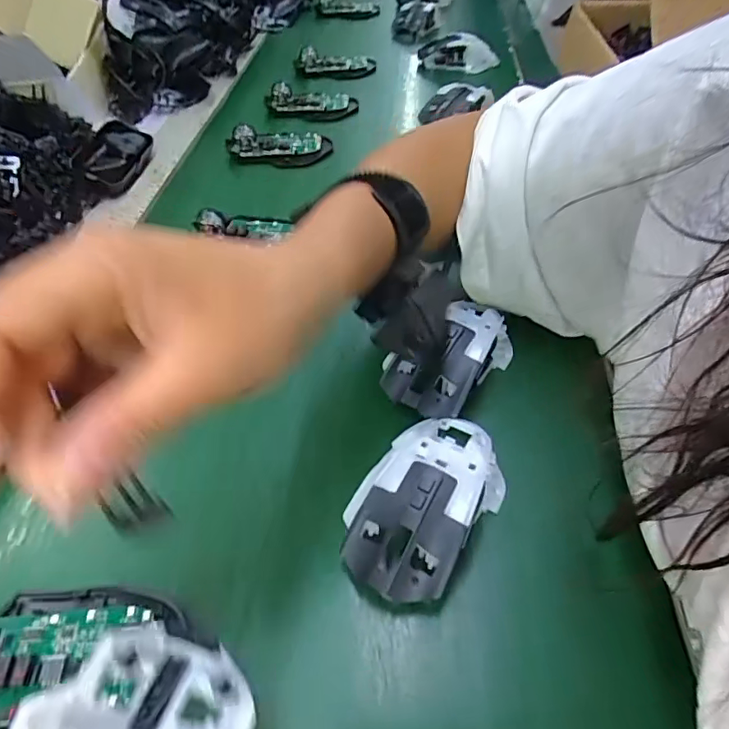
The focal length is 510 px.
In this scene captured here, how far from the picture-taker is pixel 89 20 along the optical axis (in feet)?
2.15

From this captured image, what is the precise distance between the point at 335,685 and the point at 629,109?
0.33 meters

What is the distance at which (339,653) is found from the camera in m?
0.29

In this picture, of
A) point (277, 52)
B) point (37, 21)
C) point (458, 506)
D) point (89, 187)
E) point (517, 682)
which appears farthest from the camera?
point (277, 52)

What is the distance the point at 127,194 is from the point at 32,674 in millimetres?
441

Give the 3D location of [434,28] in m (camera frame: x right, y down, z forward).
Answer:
(0.124, -0.594, 0.909)

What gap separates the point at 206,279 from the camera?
15.8 centimetres

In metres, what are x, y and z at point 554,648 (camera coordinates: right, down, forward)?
(0.105, 0.158, 0.285)

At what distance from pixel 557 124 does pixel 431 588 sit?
0.25 metres

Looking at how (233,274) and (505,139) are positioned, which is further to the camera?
(505,139)

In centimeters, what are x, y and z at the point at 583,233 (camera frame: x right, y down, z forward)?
(11.8, -7.1, 27.7)

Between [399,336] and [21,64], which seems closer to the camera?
[399,336]

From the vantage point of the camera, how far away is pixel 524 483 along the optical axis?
32.1cm

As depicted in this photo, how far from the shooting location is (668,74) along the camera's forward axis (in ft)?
0.73

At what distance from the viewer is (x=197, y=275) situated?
156 mm

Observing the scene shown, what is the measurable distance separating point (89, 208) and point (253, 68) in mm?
463

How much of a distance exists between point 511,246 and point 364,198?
11.9cm

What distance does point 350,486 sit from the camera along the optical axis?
0.32 m

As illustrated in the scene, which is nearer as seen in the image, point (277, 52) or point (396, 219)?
point (396, 219)

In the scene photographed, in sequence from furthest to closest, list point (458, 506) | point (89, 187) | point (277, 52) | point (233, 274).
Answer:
point (277, 52) → point (89, 187) → point (458, 506) → point (233, 274)

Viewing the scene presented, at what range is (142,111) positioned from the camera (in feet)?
2.17

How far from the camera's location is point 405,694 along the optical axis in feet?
0.92

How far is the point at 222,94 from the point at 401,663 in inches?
29.18
